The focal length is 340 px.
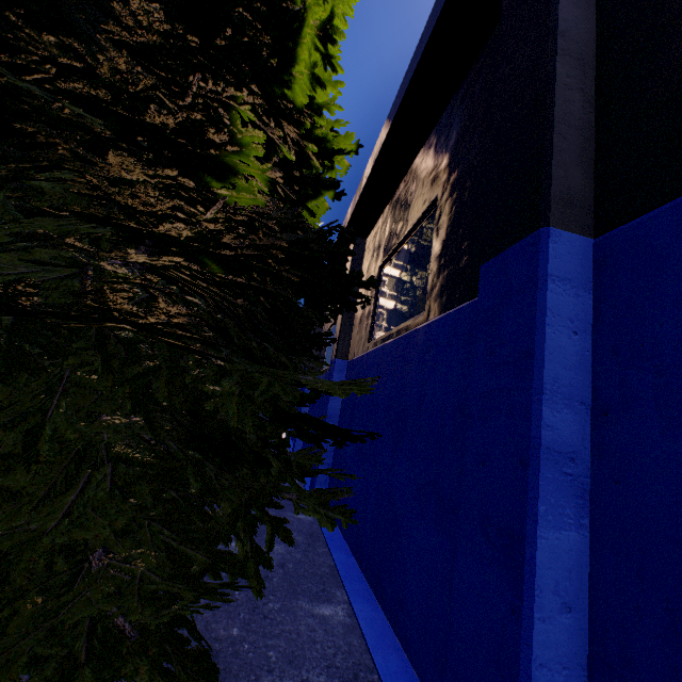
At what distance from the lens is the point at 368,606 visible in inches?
230

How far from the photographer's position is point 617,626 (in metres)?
2.28

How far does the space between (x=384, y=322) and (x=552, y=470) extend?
7059 millimetres

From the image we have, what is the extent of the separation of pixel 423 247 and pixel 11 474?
7.33 meters

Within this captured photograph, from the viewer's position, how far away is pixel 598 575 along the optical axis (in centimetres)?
246

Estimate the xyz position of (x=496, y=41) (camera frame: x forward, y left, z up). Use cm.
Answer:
(577, -263, 508)

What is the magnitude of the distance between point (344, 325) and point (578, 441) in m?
10.5

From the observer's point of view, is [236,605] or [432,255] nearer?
[236,605]

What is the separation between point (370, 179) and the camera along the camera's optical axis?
10203mm

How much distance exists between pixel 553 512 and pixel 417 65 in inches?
312

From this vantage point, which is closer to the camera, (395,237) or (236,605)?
(236,605)

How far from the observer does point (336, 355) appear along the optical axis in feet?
41.6

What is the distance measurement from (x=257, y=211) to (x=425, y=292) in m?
5.26

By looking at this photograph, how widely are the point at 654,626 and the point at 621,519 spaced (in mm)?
578

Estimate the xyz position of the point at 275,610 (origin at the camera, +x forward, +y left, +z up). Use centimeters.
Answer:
(541, 104, -427)

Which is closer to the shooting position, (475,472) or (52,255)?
(475,472)

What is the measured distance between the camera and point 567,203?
10.1 feet

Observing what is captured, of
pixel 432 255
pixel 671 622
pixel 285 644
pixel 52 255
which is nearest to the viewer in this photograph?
pixel 671 622

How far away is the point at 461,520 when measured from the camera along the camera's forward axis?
10.9 ft

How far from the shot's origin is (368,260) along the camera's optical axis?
12.7m

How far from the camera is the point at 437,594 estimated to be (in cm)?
433

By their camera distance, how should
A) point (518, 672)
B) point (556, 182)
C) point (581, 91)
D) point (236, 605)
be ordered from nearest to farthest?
point (518, 672), point (556, 182), point (581, 91), point (236, 605)

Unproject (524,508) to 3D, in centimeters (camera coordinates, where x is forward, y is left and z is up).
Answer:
(259, -140, -128)
